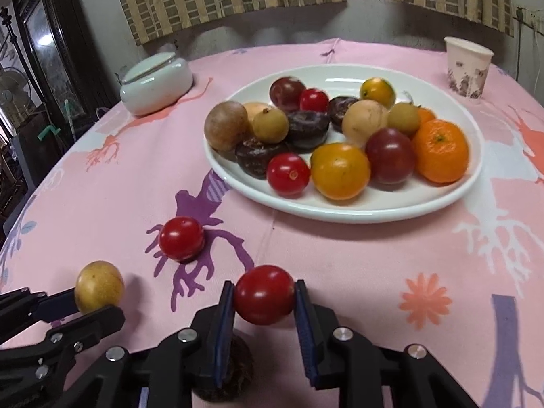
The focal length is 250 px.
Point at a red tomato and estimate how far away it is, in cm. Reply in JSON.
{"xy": [263, 295], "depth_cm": 10.6}
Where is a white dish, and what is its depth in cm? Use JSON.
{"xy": [410, 199], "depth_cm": 15.0}
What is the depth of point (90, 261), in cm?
19.1
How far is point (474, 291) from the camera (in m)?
0.11
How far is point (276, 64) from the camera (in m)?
0.36
